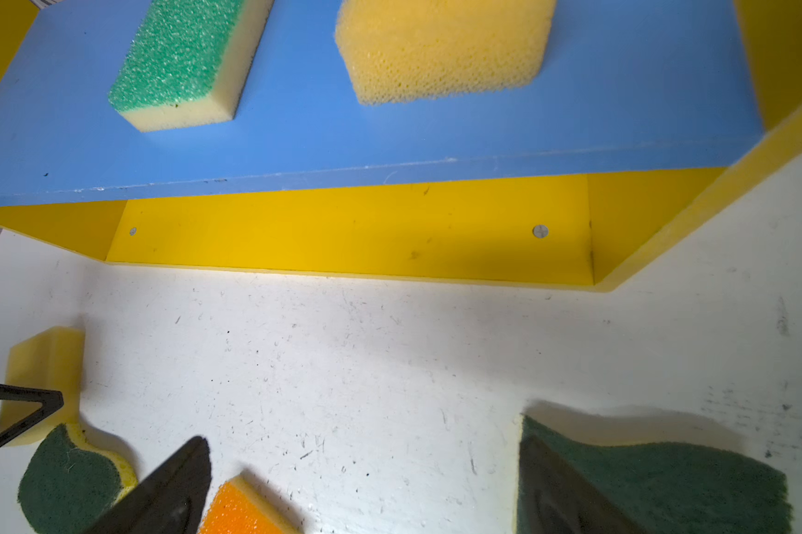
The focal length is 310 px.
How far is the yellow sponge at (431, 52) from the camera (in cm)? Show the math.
True size ≈ 6.8 cm
Edge pixels: (340, 52), (543, 52)
Apparent size = 543 − 340 = 203 px
Distance from the camera = focal length × true size ÷ apparent size = 310 × 6.8 ÷ 203 = 10.4 cm
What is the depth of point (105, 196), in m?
0.19
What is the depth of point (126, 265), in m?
0.37
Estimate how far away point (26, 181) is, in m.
0.21
